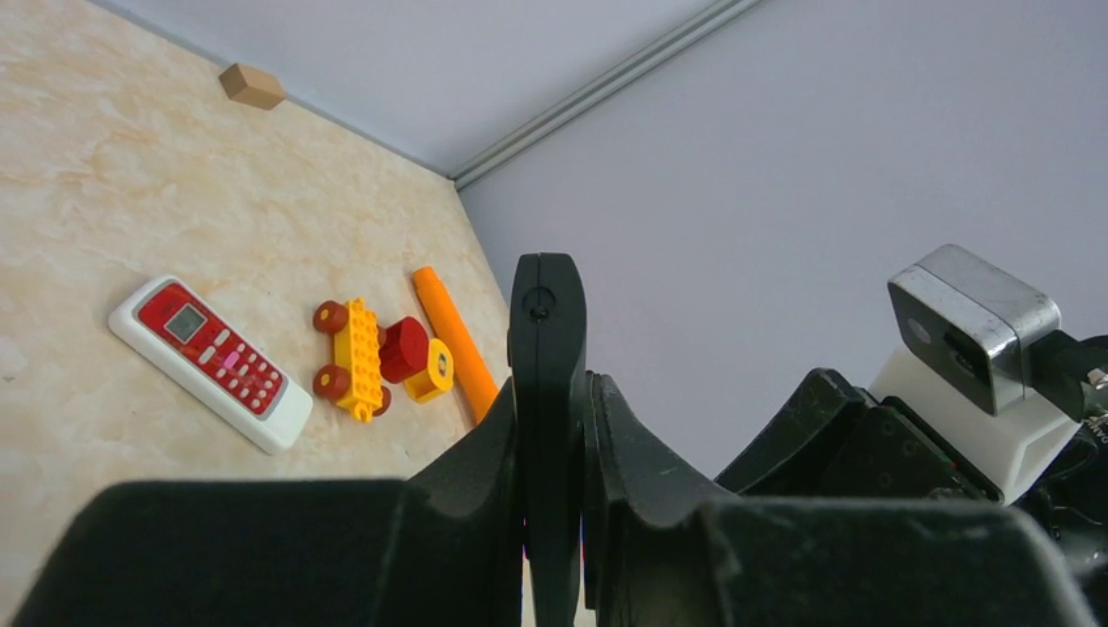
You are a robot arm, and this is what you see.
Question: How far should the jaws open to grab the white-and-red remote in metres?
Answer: 0.050 m

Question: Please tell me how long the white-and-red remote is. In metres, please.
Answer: 0.132 m

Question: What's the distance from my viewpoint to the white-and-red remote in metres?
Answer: 0.338 m

